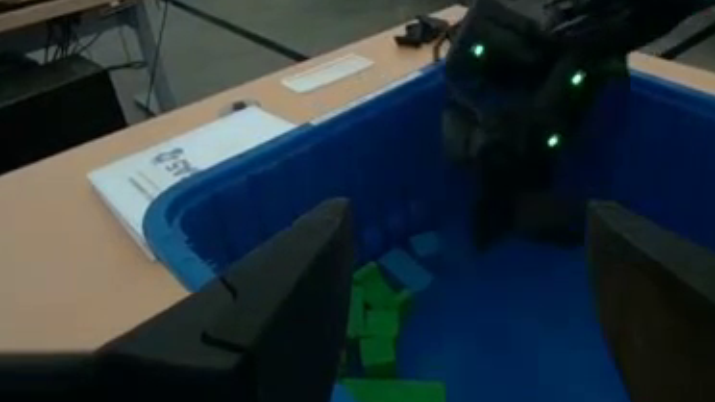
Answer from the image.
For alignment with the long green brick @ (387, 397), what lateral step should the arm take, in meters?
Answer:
0.037 m to the left
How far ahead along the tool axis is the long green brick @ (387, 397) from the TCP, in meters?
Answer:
~0.290 m
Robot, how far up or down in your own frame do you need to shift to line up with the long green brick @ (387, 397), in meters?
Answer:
0.317 m down
